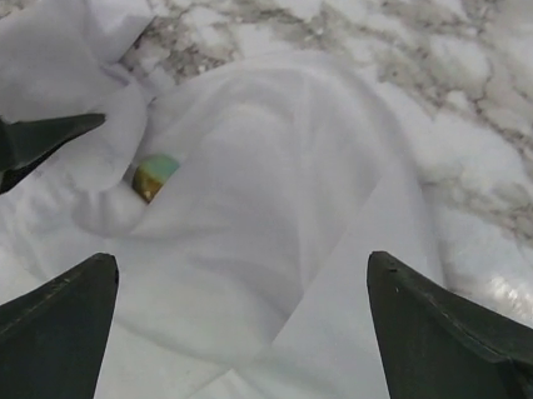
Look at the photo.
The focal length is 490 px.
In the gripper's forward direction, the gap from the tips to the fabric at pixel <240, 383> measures 3.9 cm.
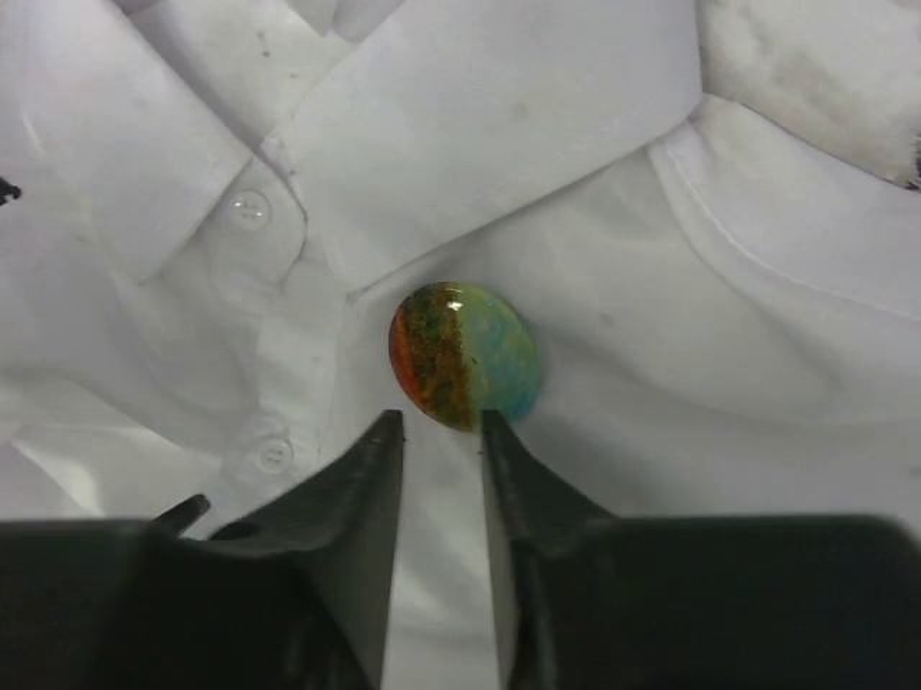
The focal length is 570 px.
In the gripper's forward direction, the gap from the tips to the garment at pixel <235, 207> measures 5.9 cm.
